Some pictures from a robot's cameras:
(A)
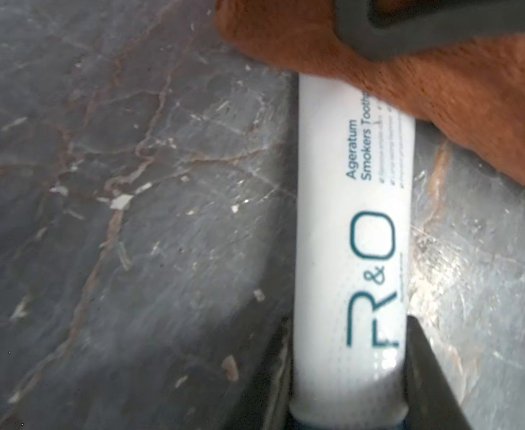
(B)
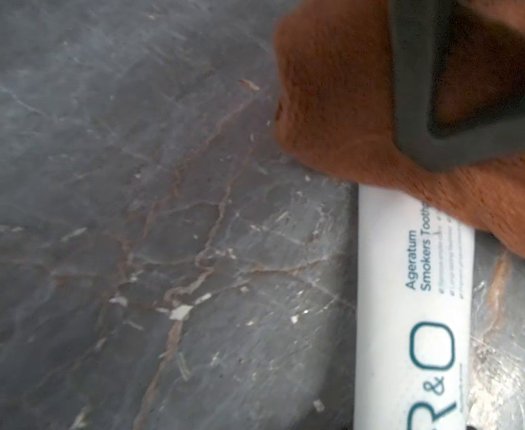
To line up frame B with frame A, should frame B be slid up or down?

Up.

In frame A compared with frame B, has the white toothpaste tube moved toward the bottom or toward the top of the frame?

Toward the top.

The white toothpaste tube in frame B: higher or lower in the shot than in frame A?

Lower.

